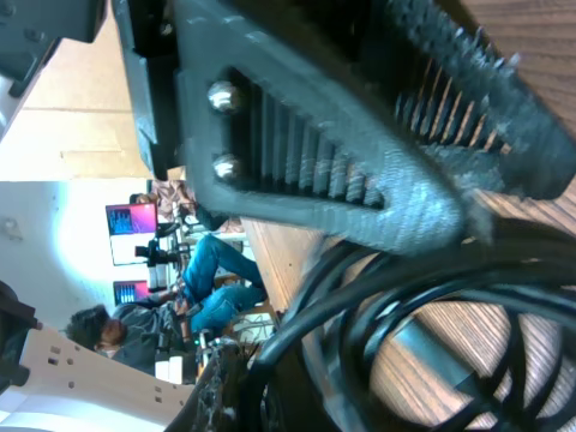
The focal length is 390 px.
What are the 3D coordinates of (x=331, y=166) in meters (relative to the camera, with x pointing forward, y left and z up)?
(0.090, -0.010, 0.011)

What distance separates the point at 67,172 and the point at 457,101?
861mm

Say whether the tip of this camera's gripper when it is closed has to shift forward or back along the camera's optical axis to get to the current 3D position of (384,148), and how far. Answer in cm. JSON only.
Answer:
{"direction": "back", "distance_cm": 1.7}

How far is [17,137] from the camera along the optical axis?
28.19 inches

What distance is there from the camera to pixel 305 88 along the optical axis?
0.080 m

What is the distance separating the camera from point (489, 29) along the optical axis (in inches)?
8.39

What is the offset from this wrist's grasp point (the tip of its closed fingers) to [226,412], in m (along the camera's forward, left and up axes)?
(-0.036, 0.004, 0.004)

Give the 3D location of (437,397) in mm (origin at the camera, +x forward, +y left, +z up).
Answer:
(268, -100, -123)

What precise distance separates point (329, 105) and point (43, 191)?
12.589 feet

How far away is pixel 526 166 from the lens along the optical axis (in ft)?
0.311

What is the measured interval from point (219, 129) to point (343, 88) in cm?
3.6

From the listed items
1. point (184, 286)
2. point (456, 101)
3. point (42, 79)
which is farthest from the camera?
point (184, 286)

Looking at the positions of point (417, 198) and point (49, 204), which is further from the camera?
point (49, 204)

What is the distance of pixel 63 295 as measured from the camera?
3.341 meters

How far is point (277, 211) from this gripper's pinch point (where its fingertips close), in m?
0.037

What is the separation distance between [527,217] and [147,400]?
0.327 metres

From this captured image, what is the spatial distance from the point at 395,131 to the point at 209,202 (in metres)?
0.058

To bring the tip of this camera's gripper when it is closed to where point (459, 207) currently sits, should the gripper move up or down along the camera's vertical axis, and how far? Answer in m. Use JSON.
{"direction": "up", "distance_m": 0.036}

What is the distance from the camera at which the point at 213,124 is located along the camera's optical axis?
0.325 feet

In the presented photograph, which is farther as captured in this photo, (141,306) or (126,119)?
(141,306)

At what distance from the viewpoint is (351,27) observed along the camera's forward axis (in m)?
0.122

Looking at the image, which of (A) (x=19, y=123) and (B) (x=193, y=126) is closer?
(B) (x=193, y=126)

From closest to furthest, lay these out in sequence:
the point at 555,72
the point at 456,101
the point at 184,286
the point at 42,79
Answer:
the point at 456,101, the point at 555,72, the point at 42,79, the point at 184,286

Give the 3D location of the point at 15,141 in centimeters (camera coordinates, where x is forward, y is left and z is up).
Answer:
(71.8, 52.9, 14.6)

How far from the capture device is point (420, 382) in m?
0.284

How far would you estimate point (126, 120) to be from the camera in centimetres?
77.9

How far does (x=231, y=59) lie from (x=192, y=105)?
18mm
